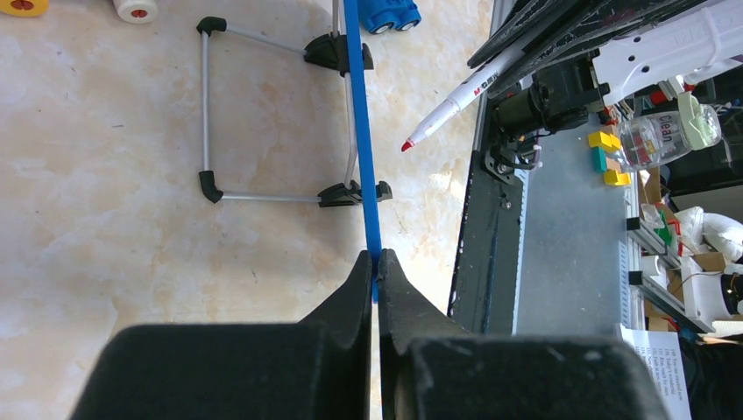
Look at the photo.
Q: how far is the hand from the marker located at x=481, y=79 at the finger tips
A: 0.100 m.
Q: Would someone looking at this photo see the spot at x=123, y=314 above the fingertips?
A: No.
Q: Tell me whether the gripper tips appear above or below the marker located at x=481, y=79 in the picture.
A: Below.
